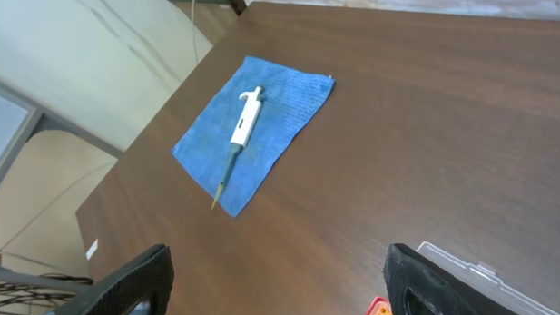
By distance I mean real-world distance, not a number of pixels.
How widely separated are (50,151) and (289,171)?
132.3 cm

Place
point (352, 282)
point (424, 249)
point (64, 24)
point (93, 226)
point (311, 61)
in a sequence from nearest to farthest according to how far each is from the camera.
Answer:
point (424, 249), point (352, 282), point (311, 61), point (93, 226), point (64, 24)

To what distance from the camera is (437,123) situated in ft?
1.351

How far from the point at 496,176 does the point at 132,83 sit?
1573 millimetres

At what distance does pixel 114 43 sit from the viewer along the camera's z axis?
1.379 m

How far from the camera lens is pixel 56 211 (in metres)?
1.413

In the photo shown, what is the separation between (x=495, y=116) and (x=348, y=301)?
0.297m

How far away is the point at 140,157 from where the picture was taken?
78.2 centimetres

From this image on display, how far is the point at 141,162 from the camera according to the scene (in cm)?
76.9

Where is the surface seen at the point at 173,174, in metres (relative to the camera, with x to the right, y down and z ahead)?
(-0.239, 0.039, 0.667)

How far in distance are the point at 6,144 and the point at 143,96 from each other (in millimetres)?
614

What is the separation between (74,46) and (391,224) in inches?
58.53

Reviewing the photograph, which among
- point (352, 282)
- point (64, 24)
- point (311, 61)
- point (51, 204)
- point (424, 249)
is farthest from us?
point (51, 204)

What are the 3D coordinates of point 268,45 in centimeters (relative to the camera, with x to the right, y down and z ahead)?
(-2.9, -27.4, 72.7)

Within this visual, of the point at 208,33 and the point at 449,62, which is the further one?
the point at 208,33

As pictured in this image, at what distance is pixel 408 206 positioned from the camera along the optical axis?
37.8 cm

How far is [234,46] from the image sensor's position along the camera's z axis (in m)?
0.809

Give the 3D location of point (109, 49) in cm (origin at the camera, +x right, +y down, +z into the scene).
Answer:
(-79.6, -50.4, 137.1)

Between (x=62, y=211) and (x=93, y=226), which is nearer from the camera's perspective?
(x=93, y=226)

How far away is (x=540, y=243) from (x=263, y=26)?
0.716 metres

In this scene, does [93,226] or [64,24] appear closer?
[93,226]

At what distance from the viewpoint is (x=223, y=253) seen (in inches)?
19.27

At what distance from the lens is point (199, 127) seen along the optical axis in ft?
2.309
